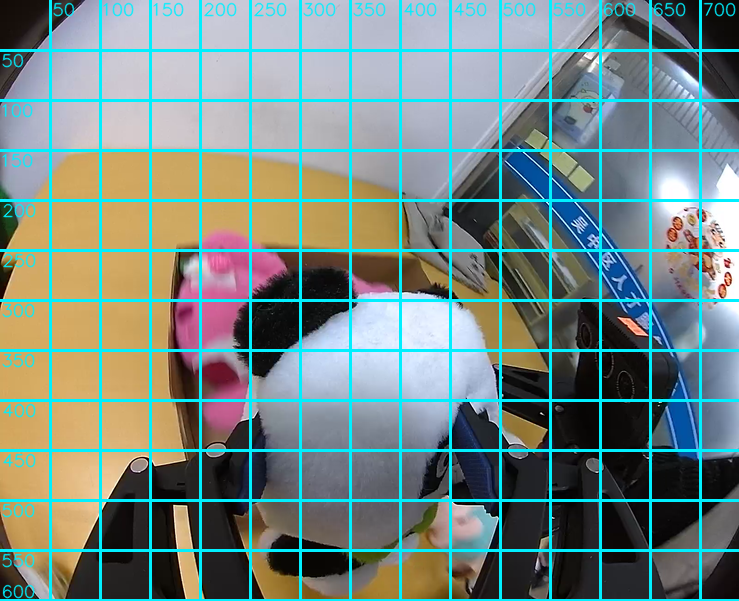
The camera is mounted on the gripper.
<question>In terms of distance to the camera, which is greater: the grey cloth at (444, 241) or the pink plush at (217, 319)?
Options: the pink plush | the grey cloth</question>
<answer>the grey cloth</answer>
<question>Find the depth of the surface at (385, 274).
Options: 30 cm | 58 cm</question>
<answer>58 cm</answer>
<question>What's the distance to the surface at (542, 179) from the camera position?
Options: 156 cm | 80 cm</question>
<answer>80 cm</answer>
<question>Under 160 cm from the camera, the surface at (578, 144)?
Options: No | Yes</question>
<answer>Yes</answer>
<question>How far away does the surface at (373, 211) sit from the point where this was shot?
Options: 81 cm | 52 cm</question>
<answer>81 cm</answer>
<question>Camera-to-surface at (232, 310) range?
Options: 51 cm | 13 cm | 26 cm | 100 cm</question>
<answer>26 cm</answer>
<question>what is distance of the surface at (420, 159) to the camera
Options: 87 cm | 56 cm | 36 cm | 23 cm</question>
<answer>87 cm</answer>
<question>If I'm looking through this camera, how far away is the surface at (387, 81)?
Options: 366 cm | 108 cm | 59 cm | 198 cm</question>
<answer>59 cm</answer>
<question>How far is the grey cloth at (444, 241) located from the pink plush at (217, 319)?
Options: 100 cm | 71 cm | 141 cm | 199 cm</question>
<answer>71 cm</answer>
